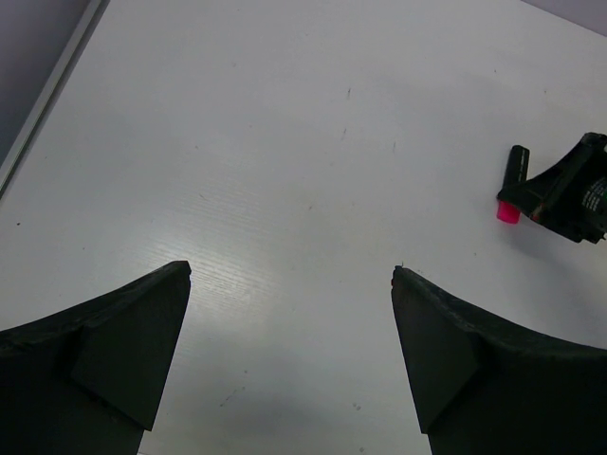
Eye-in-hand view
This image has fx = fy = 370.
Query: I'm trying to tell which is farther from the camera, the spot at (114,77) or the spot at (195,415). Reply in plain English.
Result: The spot at (114,77) is farther.
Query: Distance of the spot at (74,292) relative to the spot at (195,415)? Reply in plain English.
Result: ~16.2 centimeters
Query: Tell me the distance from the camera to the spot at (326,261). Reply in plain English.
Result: 40.2 centimeters from the camera.
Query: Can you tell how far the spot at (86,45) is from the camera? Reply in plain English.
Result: 40.3 centimeters or so.
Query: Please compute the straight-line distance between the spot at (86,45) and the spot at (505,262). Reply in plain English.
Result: Around 53.9 centimeters, point to point.
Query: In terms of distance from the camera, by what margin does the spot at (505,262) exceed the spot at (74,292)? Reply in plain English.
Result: About 9.9 centimeters further away.
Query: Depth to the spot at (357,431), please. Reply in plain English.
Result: Roughly 36.9 centimeters from the viewpoint.
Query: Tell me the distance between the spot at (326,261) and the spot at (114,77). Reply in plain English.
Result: They're about 30.5 centimeters apart.
